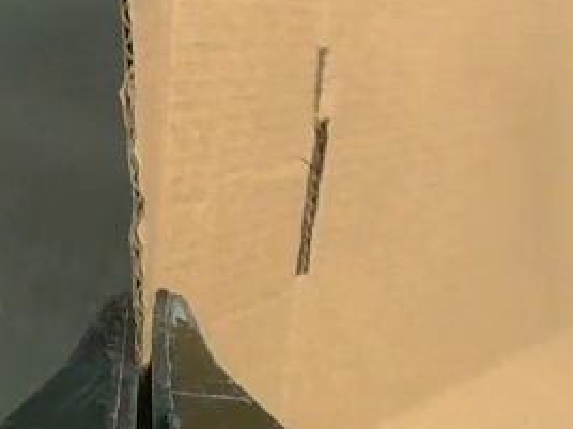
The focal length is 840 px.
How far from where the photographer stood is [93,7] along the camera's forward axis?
0.649m

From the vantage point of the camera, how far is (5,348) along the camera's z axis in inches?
20.22

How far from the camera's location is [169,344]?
11.6cm

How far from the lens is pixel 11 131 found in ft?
1.901

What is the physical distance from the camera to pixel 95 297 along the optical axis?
1.803 feet

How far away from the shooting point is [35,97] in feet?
1.961

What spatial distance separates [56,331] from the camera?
20.88 inches

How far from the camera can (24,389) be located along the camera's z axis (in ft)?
1.668

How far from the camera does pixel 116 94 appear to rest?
24.61 inches

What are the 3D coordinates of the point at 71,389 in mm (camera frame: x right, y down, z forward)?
(-25, 21, 97)
